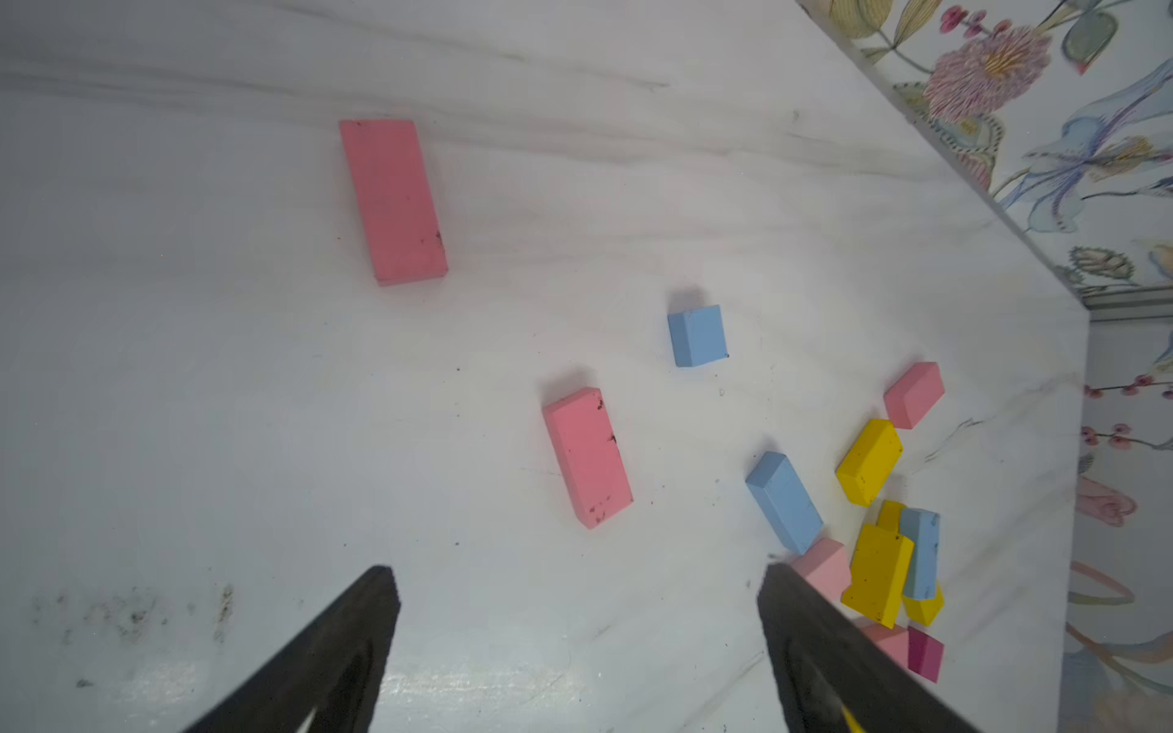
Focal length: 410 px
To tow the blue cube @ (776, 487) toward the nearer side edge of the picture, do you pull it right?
yes
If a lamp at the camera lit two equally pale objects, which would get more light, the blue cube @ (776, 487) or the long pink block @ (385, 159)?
the long pink block
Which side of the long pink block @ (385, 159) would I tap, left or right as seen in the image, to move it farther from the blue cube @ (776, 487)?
right
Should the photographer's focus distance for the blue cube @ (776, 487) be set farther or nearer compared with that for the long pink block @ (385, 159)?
farther
